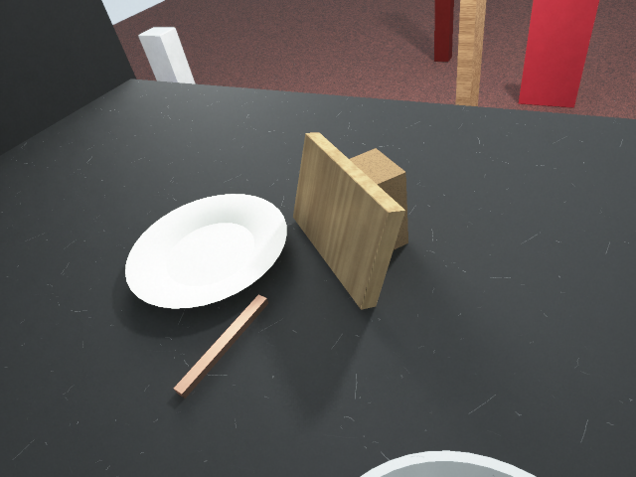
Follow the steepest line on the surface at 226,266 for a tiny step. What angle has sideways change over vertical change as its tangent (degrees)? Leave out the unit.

90

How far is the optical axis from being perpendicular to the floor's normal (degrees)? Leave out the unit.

41

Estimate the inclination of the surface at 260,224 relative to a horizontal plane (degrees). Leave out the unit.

21

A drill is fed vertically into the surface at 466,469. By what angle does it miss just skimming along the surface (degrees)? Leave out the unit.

0

